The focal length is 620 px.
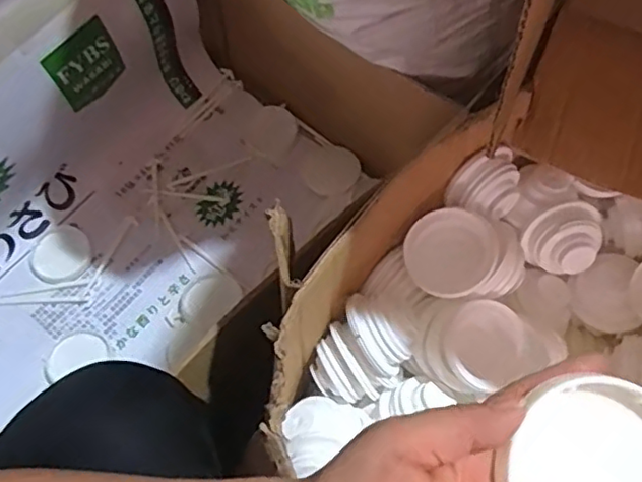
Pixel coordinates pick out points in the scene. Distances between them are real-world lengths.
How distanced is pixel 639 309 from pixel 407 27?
1.081 feet

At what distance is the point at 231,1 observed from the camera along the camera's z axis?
82.1 cm

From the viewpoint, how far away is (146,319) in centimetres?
79.0

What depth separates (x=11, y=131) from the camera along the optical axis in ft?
2.228

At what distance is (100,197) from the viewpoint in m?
0.837

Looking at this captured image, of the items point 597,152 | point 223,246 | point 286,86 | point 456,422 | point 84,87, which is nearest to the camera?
point 456,422

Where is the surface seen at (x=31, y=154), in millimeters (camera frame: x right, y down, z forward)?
(-341, -102, 725)

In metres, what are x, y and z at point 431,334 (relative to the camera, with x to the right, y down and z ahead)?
(0.093, 0.078, 0.519)

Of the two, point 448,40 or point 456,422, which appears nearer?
point 456,422

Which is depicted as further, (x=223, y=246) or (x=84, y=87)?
(x=223, y=246)

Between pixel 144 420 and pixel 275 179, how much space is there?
50.1 cm

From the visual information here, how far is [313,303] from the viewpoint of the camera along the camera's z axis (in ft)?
1.459

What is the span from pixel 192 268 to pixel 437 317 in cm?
39.1

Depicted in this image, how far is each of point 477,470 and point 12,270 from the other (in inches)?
28.10

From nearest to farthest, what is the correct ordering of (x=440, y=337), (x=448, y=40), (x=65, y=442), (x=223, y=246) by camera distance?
(x=65, y=442) → (x=440, y=337) → (x=448, y=40) → (x=223, y=246)

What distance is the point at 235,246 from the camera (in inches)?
32.42

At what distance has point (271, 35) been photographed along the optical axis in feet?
2.870

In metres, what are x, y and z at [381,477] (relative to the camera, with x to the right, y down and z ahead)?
(0.023, 0.090, 0.234)

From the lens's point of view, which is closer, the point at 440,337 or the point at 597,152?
the point at 597,152

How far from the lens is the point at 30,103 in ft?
2.215

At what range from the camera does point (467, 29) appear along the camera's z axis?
24.04 inches

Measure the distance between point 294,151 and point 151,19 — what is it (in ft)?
0.816

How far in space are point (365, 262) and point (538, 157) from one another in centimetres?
15.7
